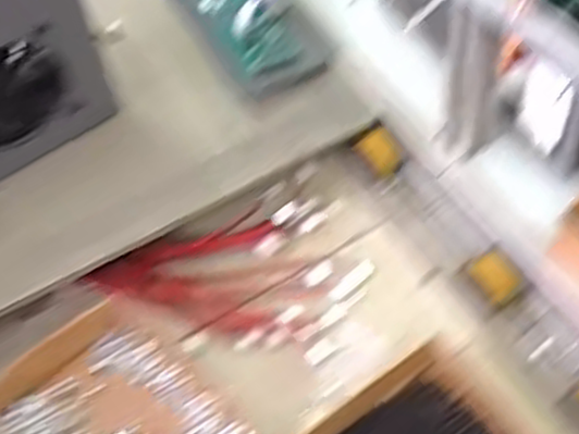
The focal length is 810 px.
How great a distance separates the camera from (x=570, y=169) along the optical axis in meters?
0.765

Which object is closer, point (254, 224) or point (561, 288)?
point (561, 288)

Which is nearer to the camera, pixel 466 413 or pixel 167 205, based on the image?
pixel 466 413

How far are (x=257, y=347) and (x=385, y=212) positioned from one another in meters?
0.198

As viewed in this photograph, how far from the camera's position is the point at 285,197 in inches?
35.44

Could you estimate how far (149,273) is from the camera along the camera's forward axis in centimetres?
85.6

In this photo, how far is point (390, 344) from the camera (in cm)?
78.0

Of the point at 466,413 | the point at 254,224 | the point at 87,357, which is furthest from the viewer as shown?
the point at 254,224

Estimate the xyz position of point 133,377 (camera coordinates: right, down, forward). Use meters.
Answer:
(-0.140, 0.146, 0.785)

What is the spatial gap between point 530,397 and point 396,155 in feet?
0.964

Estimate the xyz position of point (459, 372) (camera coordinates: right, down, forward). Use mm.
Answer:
(157, 142, 743)

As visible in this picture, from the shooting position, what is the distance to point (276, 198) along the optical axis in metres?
0.902

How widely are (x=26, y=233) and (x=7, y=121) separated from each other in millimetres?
109

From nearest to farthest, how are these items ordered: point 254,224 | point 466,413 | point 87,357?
point 466,413 < point 87,357 < point 254,224

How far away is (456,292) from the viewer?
0.815m

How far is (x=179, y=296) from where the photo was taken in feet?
2.745

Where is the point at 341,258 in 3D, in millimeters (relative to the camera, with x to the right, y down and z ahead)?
(55, 42, 844)

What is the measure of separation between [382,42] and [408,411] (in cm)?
42.3

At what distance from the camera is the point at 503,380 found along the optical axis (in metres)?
0.732

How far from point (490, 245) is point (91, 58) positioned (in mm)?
437

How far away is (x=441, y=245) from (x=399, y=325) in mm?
99

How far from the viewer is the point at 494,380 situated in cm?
73.3

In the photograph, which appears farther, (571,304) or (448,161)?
(448,161)
